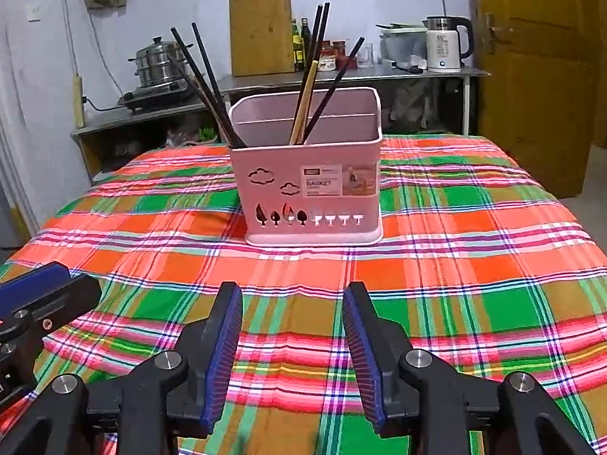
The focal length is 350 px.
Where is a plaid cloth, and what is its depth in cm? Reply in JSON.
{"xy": [493, 279], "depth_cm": 26.5}
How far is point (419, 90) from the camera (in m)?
1.608
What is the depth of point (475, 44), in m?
1.319
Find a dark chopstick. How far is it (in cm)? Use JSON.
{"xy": [220, 116], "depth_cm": 32.9}
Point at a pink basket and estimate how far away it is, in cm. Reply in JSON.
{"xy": [312, 194], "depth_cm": 33.7}
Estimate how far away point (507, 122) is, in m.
1.433
